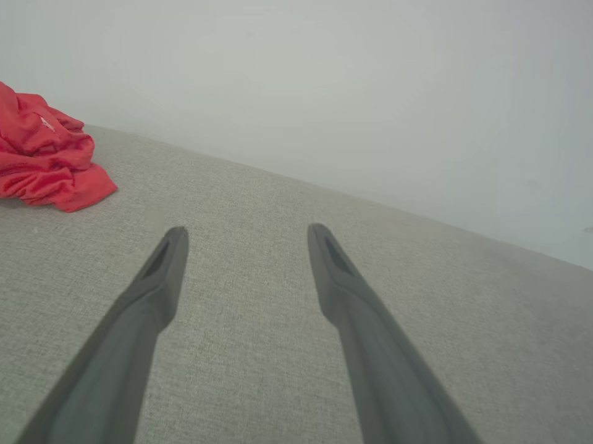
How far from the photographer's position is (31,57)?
534mm

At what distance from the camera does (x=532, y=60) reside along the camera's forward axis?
548mm

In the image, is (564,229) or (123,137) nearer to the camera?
(123,137)

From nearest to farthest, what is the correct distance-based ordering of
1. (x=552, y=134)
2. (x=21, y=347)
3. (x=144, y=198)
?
(x=21, y=347), (x=144, y=198), (x=552, y=134)

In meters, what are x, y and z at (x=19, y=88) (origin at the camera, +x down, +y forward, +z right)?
(-0.296, 0.569, -0.609)

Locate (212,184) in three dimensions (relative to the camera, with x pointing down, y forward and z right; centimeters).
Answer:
(-5.0, 38.1, -10.9)

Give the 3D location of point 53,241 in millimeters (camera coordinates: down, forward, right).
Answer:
(17, 229, -204)

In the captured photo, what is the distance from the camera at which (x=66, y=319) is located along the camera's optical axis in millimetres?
187

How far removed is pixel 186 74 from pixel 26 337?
53.5 cm

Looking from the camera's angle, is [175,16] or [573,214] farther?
[573,214]

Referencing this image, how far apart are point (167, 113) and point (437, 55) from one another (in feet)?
1.729

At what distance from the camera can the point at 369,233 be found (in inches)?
15.68

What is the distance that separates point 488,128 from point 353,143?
10.17 inches

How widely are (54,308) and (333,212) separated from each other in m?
0.320

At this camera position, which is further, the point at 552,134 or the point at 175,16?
the point at 552,134

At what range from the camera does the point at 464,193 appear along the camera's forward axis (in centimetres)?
69.6

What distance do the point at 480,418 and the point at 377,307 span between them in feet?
0.791

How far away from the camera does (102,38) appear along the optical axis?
520mm

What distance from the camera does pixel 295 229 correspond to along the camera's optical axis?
35.0 cm

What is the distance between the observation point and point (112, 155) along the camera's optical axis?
1.194 ft

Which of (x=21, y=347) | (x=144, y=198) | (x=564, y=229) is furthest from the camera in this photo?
(x=564, y=229)

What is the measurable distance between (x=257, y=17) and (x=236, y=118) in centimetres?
18.4

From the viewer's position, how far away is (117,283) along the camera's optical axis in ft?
0.720
